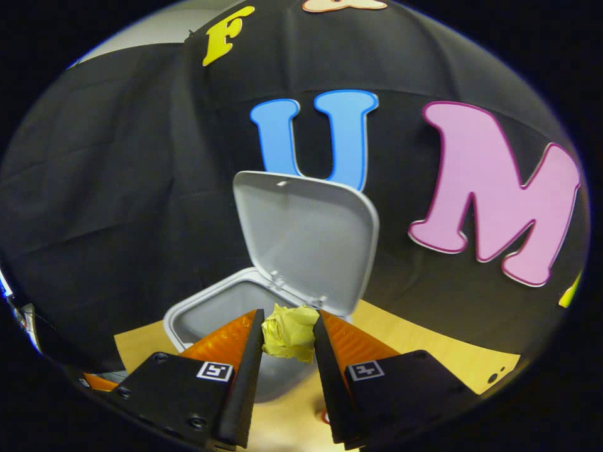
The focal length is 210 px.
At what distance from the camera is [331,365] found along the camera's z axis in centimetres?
7.6

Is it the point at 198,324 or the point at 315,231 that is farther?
the point at 198,324

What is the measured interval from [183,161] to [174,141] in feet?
0.264

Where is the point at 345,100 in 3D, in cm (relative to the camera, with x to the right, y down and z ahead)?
(8.2, -24.5, 27.7)

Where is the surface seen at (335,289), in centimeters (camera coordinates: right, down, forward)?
(4.1, 8.3, 22.0)

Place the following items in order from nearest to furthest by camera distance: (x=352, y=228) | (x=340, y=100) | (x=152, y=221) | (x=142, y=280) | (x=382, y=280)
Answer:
(x=352, y=228) → (x=340, y=100) → (x=382, y=280) → (x=152, y=221) → (x=142, y=280)

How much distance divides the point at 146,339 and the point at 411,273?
2.313 ft

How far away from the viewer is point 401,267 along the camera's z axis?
36.8cm

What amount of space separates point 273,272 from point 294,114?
34.7 centimetres

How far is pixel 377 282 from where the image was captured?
0.450 m

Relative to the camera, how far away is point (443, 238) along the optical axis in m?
0.275

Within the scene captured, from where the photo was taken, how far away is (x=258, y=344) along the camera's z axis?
0.319 ft

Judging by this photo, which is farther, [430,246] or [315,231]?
[430,246]

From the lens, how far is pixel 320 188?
16.9 centimetres

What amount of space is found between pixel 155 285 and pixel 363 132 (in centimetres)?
124.5

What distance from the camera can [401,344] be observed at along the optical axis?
374mm

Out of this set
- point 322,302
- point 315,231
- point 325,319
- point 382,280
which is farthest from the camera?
point 382,280

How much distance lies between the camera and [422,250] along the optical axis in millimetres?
317

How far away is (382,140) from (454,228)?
19.8 centimetres

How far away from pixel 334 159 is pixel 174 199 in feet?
1.738

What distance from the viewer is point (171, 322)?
0.197 meters

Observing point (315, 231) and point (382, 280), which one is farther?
point (382, 280)

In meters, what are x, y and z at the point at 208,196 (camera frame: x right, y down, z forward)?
(-0.280, -0.103, 0.560)
